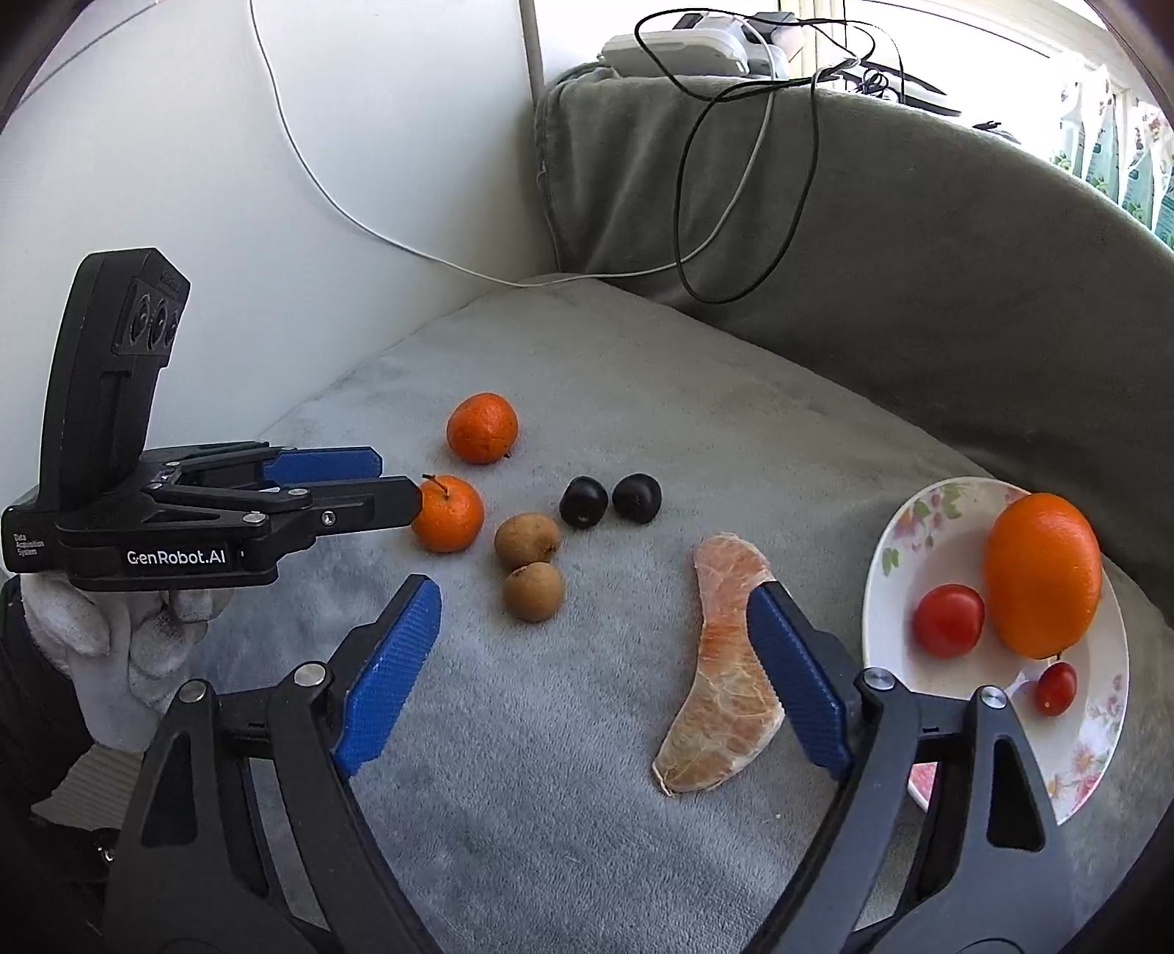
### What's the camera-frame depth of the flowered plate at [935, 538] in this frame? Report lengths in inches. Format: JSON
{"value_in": 6.4}

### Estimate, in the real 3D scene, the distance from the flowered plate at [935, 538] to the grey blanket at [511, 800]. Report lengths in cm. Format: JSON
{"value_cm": 21.0}

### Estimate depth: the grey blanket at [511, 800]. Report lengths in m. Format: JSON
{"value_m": 0.128}

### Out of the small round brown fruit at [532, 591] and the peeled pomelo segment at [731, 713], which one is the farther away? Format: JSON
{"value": "small round brown fruit"}

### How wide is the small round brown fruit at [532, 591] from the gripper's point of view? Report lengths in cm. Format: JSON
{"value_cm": 2.5}

